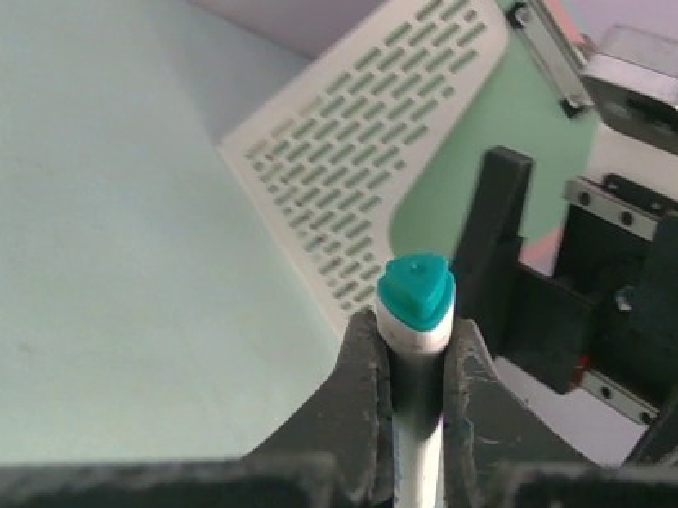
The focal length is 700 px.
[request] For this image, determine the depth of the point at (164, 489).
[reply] 3.6 cm.
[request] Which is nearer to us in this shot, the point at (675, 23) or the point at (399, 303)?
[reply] The point at (399, 303).
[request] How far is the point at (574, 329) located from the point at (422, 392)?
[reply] 20.1 cm.
